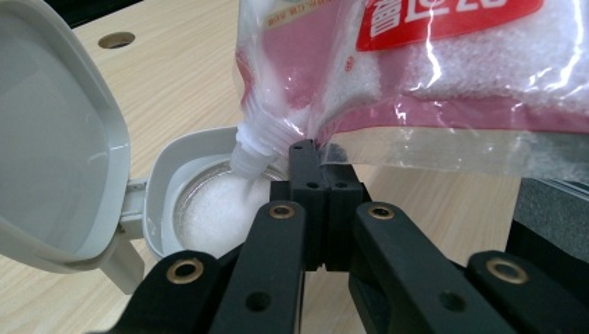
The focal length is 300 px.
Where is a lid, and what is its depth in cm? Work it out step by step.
Pixel: (64, 135)
Edge pixels: (65, 25), (65, 265)
Size in the image = 265 - 25 = 240 px
True size ~ 8.4 cm
Distance from the camera = focal length * true size / size in the image = 300 * 8.4 / 240 = 10.5 cm
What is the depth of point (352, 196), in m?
0.085
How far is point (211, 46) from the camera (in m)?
0.411
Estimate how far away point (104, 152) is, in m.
0.132
